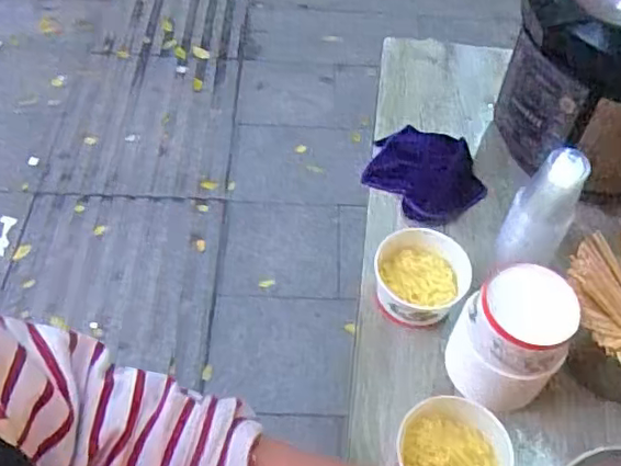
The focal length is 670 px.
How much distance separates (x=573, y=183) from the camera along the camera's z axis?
2.325 ft

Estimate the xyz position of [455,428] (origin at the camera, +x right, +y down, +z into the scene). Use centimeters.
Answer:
(14.4, 19.4, 66.0)

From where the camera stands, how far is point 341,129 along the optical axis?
210.1cm

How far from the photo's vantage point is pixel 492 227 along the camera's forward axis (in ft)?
2.848

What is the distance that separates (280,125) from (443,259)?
143.4 centimetres

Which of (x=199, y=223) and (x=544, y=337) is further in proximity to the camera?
(x=199, y=223)

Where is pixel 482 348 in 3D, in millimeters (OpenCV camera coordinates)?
(173, 116, 669)

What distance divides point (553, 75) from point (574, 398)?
1.239ft

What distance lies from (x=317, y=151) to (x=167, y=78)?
2.067 ft

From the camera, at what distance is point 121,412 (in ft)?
1.293

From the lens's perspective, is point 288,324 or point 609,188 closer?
point 609,188

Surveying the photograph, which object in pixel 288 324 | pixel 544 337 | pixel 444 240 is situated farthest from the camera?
pixel 288 324

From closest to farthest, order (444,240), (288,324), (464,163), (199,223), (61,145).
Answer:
(444,240)
(464,163)
(288,324)
(199,223)
(61,145)

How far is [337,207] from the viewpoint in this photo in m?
1.905

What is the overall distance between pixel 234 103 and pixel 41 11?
939mm

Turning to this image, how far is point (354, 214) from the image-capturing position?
1.883m

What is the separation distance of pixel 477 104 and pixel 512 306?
0.488 meters

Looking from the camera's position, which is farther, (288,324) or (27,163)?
(27,163)

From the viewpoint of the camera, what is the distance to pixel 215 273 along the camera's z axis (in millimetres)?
1793

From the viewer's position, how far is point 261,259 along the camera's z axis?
71.11 inches

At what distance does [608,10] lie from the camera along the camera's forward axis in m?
0.773

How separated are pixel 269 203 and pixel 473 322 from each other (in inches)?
50.52

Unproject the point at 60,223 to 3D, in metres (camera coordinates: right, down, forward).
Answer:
(-0.700, -0.028, 1.900)
